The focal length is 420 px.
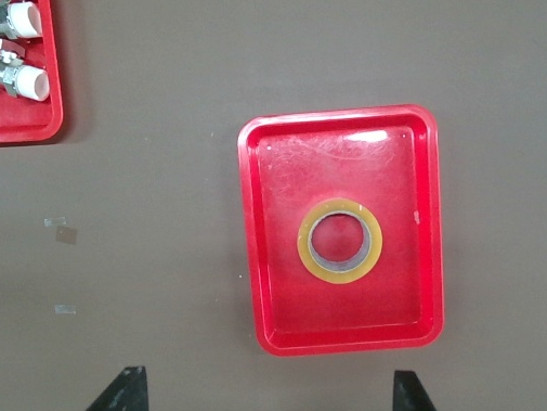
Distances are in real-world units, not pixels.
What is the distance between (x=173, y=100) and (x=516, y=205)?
0.503 m

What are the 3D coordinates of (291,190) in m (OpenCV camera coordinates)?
(0.027, -0.021, 0.596)

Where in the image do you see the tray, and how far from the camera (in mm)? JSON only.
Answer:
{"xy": [283, 296], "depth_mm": 610}

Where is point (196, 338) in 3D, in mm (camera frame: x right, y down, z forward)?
(-115, 200, 626)

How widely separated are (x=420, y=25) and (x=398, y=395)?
0.548 metres

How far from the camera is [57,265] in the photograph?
2.078ft

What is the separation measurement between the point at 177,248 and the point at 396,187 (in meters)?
0.328

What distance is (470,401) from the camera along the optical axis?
23.60 inches

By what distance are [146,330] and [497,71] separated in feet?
2.043

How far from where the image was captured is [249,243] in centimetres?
57.6

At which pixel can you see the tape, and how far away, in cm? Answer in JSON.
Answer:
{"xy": [303, 241], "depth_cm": 55.6}

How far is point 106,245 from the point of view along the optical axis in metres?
0.625

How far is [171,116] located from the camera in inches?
23.66

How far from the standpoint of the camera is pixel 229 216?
607mm

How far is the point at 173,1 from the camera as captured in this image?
0.587 m

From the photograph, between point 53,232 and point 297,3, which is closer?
point 297,3

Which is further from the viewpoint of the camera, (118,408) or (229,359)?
(229,359)

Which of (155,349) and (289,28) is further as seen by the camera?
(155,349)

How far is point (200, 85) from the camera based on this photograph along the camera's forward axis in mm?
594
